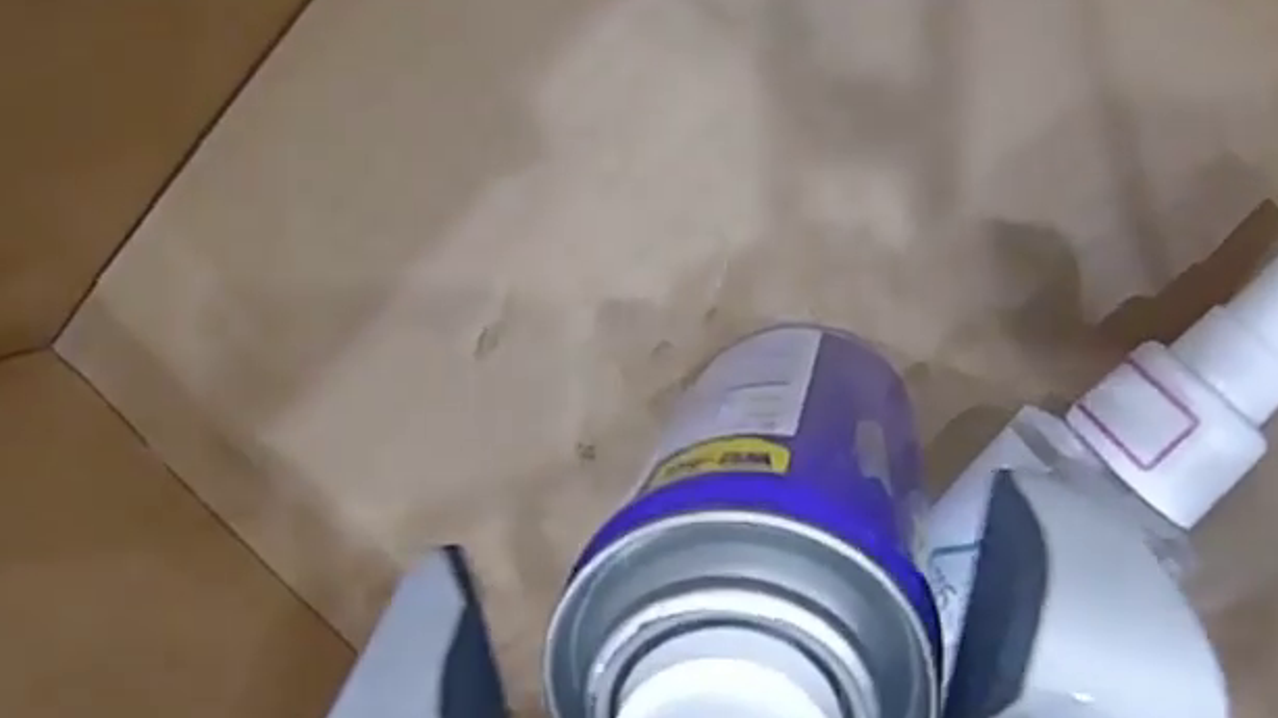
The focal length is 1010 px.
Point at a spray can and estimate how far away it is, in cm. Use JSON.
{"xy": [739, 662], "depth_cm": 9.1}
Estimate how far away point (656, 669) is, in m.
0.093
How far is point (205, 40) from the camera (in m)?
0.162
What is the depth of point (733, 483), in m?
0.105
